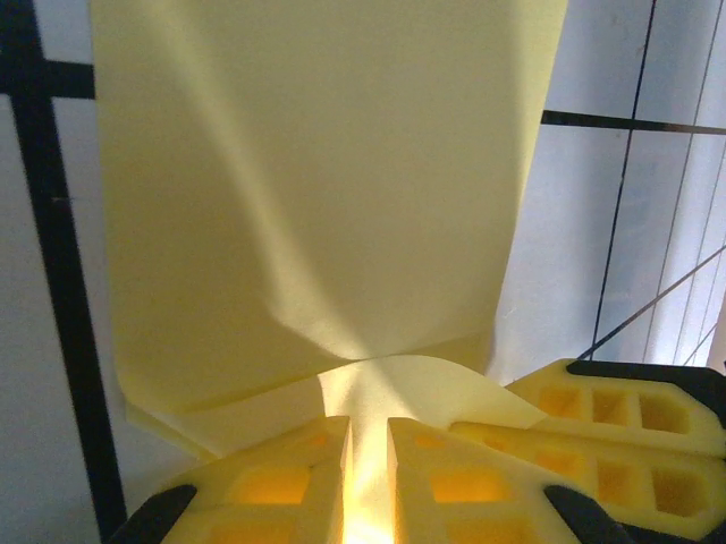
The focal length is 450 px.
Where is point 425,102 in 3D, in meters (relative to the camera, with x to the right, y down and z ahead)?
(0.014, -0.036, 0.095)

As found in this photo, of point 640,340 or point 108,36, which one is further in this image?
point 640,340

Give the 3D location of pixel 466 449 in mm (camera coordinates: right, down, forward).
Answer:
(18, 29, 75)

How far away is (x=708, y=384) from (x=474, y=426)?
0.061 m

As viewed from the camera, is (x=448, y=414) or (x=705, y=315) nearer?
(x=448, y=414)

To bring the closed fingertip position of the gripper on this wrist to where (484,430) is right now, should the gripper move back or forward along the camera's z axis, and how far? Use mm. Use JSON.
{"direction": "forward", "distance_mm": 25}

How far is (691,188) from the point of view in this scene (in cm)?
27.1

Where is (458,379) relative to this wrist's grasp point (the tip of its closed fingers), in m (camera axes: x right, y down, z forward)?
(0.024, -0.007, 0.024)

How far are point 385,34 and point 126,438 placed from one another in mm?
81

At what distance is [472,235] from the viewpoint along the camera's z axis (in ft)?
0.383

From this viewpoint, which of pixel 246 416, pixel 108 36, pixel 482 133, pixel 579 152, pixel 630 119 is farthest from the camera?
pixel 630 119

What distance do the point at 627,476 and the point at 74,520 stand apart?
0.110 meters

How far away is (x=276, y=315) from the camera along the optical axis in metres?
0.080

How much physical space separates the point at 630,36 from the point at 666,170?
0.096 m

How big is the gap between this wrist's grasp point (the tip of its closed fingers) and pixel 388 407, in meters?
0.014

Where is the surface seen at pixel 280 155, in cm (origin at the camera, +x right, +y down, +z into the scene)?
(-1.3, -2.0, 7.4)

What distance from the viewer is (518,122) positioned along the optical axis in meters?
0.120

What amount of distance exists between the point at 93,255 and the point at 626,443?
0.118 metres

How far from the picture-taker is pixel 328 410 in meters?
0.093

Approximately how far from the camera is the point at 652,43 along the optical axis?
17.5 cm

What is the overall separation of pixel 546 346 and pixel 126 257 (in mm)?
152

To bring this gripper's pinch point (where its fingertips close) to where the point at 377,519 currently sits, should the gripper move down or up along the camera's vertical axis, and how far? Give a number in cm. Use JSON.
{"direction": "down", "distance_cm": 2.9}

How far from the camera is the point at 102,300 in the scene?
0.060 m

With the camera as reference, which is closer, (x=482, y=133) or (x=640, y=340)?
(x=482, y=133)

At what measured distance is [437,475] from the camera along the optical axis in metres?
0.071

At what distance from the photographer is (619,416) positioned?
117 millimetres

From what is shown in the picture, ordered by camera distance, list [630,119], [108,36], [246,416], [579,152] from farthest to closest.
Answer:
[630,119] > [579,152] > [246,416] > [108,36]
